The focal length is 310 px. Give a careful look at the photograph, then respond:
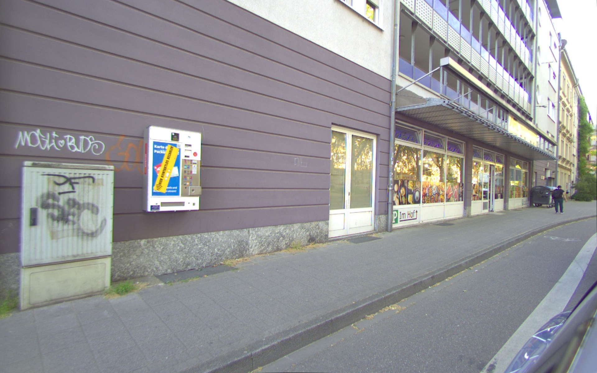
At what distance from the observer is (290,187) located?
5.81 metres

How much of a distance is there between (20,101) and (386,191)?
723 centimetres

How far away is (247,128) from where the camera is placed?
16.7 ft

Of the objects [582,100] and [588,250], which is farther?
[582,100]

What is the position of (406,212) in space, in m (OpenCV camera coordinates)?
(3.29, 0.84, 9.09)

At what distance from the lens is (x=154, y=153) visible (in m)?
3.81

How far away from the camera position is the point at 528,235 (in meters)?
9.08

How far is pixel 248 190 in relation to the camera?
16.7ft

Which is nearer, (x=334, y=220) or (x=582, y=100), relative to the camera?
(x=334, y=220)

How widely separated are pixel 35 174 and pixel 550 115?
33118 millimetres

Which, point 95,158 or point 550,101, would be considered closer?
point 95,158

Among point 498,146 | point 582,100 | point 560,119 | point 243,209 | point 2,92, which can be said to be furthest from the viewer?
point 582,100

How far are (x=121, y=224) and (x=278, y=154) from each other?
273 centimetres

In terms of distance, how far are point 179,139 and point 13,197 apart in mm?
1768

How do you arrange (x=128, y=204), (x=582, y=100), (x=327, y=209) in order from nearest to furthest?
(x=128, y=204) → (x=327, y=209) → (x=582, y=100)

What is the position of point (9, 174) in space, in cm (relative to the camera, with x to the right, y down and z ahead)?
(-287, -8, 311)

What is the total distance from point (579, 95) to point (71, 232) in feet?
184

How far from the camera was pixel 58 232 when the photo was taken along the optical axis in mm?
3112

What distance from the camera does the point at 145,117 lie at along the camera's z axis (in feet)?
13.1

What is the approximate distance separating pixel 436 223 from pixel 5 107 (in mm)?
10394

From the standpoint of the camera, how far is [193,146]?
4.17 metres

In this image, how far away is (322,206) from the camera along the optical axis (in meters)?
6.38

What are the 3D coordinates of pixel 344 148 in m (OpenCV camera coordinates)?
(1.15, -0.77, 7.13)
